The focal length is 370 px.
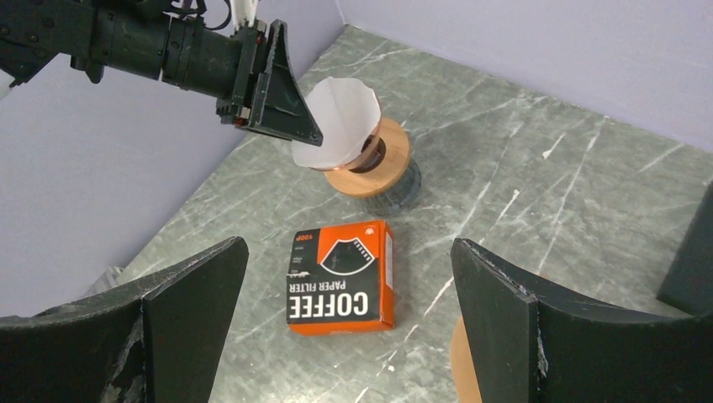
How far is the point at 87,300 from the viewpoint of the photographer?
84mm

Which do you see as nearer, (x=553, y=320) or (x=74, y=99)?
(x=553, y=320)

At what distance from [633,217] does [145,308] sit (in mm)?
517

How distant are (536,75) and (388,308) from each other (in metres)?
0.406

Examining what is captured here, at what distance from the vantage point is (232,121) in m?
0.336

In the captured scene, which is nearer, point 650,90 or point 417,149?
point 650,90

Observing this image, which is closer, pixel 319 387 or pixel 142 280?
pixel 142 280

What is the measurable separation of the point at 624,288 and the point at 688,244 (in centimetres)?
7.7

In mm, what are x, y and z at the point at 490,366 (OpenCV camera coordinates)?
(37, 48, 105)

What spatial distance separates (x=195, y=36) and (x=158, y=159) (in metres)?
0.449

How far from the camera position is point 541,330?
7.5cm

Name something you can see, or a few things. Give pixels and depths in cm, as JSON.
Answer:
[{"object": "filter", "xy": [340, 117], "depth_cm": 41.5}]

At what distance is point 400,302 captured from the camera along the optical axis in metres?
0.489

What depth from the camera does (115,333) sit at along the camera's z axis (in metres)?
0.071

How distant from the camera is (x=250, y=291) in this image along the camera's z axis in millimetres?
580

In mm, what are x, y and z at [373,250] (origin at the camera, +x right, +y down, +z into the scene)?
(14, 66, 472)

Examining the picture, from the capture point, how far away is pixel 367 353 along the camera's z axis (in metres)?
0.475

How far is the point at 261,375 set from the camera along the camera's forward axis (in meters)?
0.512
